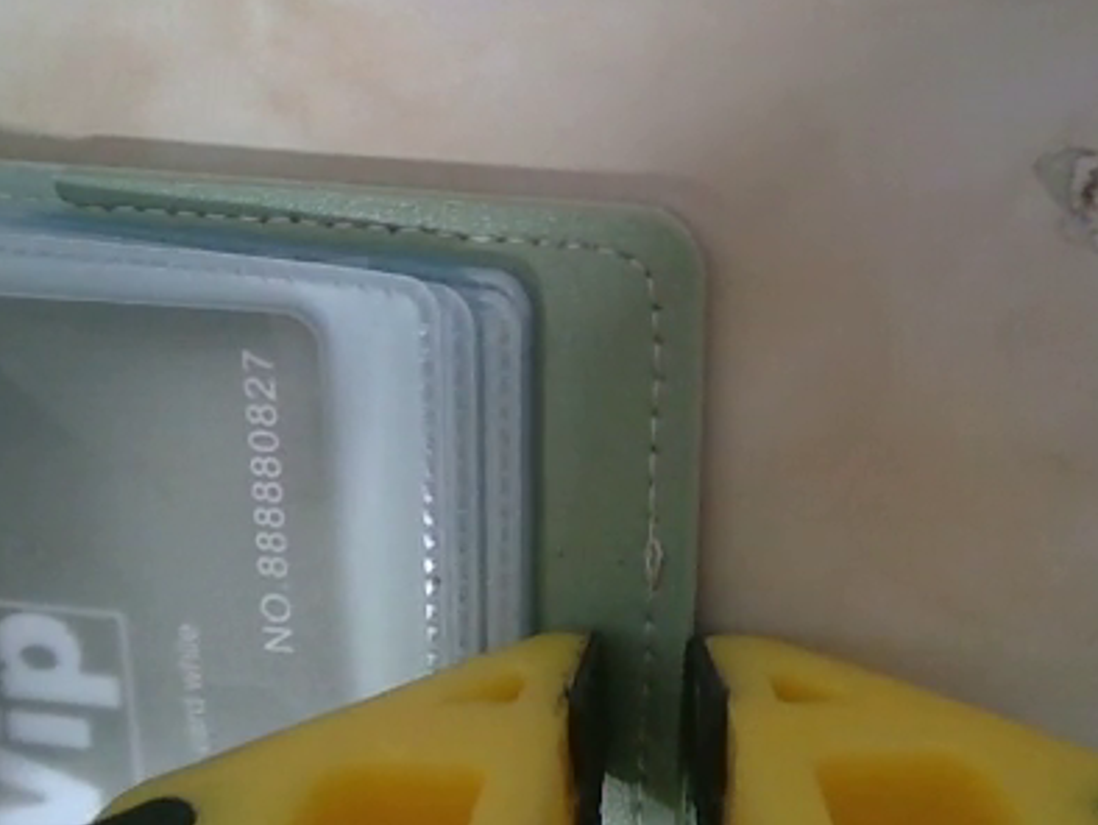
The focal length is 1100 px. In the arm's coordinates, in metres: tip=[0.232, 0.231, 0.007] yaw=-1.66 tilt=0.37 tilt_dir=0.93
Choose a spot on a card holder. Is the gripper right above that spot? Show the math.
Card holder: at (589, 257)
Spot straight below the gripper: (654, 682)
Offset right in the picture ≈ -0.005 m
Offset up in the picture ≈ 0.037 m
Picture right, in the arm's axes = (cos(yaw), sin(yaw)) = (cos(-1.66), sin(-1.66)) = (-0.089, -0.996)
Picture up, in the arm's axes = (-sin(yaw), cos(yaw)) = (0.996, -0.089)
Move = offset right * picture right + offset up * picture up = -0.005 * (-0.089, -0.996) + 0.037 * (0.996, -0.089) = (0.037, 0.002) m
Target = tip + move = (0.232, 0.231) + (0.037, 0.002) = (0.269, 0.233) m
Length of the move = sqrt(0.037^2 + 0.002^2) = 0.037 m
Lined up (within 0.02 m)? 0.037 >= 0.02, so no
